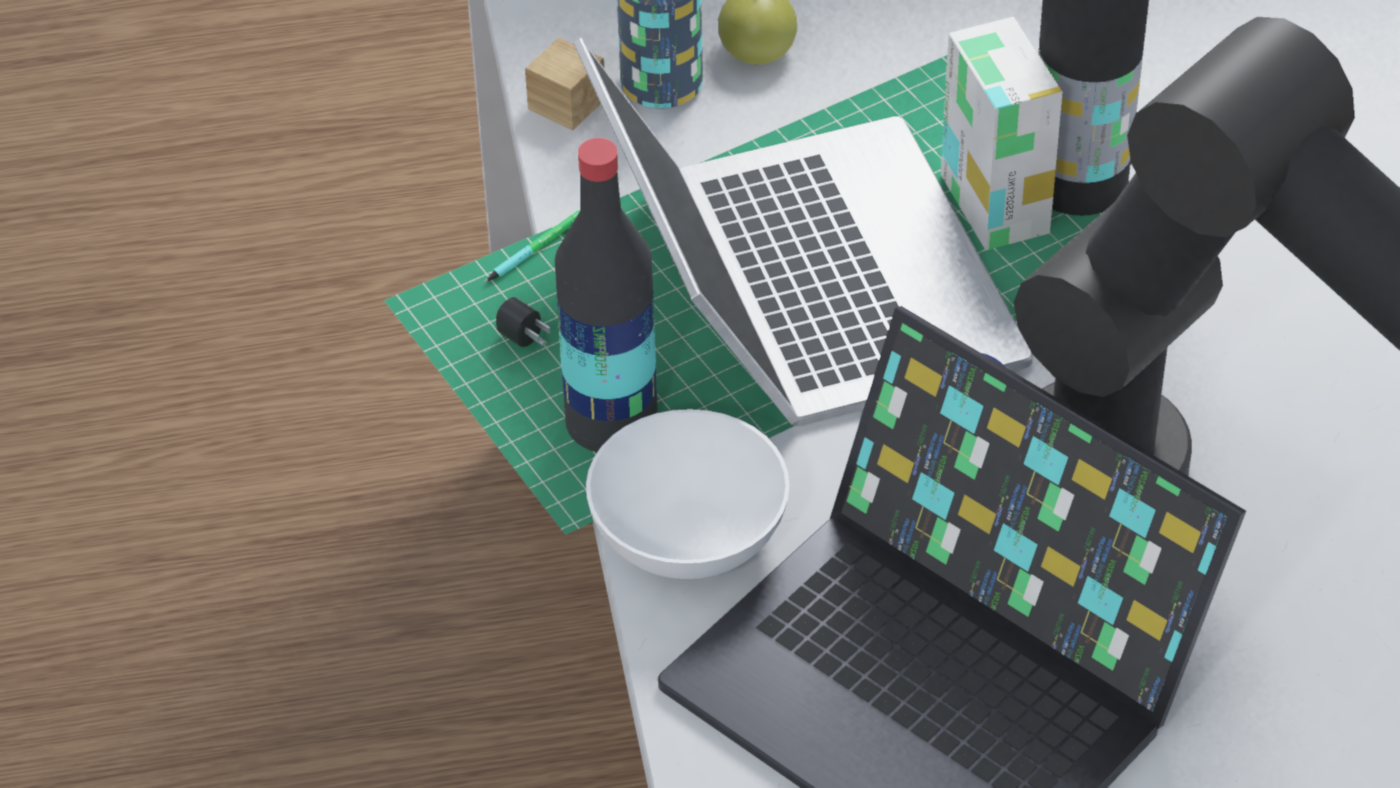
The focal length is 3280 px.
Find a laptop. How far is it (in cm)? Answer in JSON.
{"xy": [815, 253], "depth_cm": 279.8}
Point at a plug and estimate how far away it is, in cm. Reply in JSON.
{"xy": [520, 322], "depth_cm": 272.0}
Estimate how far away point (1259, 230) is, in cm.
282.7
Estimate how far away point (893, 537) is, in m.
2.56
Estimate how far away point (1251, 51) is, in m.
2.27
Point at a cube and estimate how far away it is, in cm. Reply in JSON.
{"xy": [560, 85], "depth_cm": 289.3}
